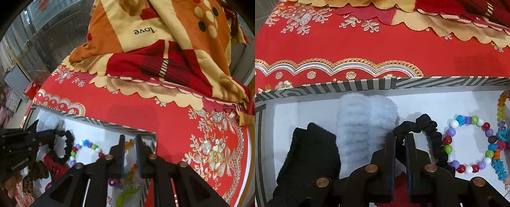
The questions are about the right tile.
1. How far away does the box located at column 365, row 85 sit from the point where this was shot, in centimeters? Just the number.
13.6
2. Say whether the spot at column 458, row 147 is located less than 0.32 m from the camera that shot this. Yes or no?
Yes.
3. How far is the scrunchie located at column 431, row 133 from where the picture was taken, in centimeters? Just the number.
14.3
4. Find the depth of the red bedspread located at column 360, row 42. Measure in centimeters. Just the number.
18.8
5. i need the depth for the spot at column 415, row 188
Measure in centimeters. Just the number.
6.5
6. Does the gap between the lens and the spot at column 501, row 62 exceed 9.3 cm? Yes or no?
Yes.
